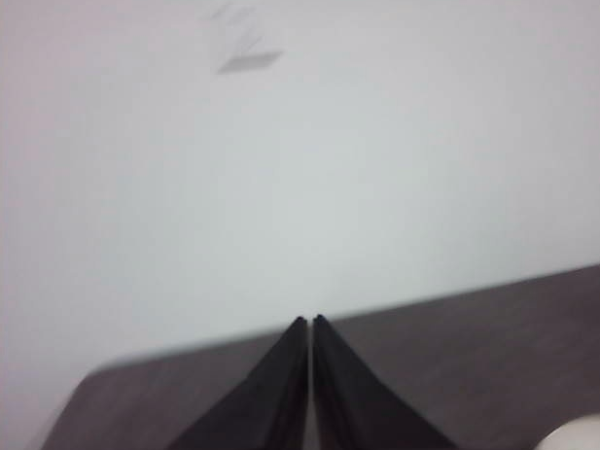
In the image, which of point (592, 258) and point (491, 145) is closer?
point (491, 145)

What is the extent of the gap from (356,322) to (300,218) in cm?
21.1

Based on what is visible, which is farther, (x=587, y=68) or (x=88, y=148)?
(x=587, y=68)

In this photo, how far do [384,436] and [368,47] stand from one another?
72.1cm

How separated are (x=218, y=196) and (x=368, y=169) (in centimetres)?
25.4

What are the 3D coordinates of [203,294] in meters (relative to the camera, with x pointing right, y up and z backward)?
(-0.161, -0.117, -0.744)

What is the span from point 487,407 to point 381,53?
539mm

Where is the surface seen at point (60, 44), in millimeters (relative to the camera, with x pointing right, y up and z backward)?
(-337, 256, -633)

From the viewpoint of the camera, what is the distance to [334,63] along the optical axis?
70.4cm

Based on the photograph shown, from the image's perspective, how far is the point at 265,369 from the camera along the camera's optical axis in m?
0.092

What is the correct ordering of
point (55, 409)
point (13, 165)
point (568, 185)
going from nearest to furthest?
point (13, 165)
point (55, 409)
point (568, 185)

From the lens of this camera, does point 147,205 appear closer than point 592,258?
Yes

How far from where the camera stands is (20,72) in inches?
24.87

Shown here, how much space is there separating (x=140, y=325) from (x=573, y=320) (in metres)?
0.695

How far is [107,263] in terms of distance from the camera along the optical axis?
0.706m

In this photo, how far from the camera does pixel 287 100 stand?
702 millimetres

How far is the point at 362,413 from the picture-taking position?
2.96 inches

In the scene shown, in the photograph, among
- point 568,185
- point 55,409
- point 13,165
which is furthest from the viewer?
point 568,185

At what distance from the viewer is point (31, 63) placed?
63.2 centimetres

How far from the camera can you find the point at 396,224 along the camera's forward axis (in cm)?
77.6

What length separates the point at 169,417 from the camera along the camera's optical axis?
606 mm

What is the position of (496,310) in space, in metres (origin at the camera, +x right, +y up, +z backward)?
(0.335, -0.146, -0.749)

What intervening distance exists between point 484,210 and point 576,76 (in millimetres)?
289
